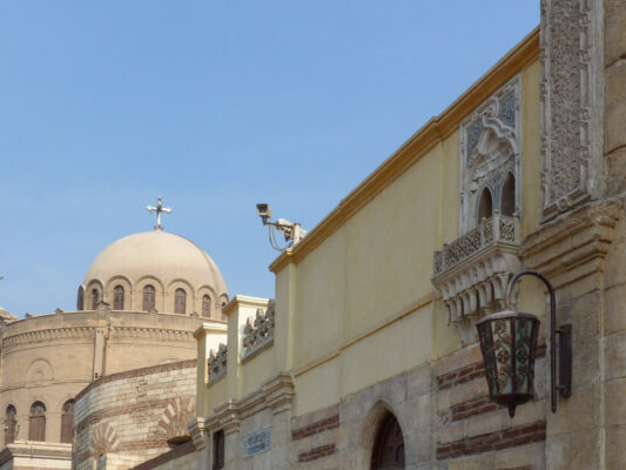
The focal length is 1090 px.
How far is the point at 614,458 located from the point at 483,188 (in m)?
3.02

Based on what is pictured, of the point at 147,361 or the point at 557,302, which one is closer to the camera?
the point at 557,302

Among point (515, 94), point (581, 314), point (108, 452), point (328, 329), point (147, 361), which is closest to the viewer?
point (581, 314)

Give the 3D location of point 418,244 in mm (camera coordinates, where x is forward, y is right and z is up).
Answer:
(10039, 973, -92)

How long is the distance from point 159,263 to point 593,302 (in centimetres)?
4323

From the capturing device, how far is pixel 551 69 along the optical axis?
25.6 ft

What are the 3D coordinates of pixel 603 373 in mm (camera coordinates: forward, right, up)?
(6765, 1800, -856)

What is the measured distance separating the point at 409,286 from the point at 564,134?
2.94 meters

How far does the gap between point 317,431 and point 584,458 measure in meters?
5.65

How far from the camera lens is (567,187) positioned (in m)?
7.41

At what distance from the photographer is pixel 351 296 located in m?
11.6

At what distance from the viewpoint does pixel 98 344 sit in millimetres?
46130

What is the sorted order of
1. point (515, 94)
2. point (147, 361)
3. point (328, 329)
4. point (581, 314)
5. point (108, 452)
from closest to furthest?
point (581, 314) → point (515, 94) → point (328, 329) → point (108, 452) → point (147, 361)

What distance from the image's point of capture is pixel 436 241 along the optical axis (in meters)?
9.64

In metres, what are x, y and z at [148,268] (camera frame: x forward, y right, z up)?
(49.10, -7.40, -1.51)

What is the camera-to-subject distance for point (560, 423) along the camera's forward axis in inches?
281

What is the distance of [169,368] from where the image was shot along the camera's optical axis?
86.7ft

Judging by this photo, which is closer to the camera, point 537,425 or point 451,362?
point 537,425

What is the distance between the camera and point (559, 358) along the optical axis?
717cm

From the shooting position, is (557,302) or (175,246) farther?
(175,246)

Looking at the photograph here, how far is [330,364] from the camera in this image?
39.6ft

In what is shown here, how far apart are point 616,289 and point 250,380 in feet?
28.2

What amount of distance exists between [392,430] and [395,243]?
71.2 inches
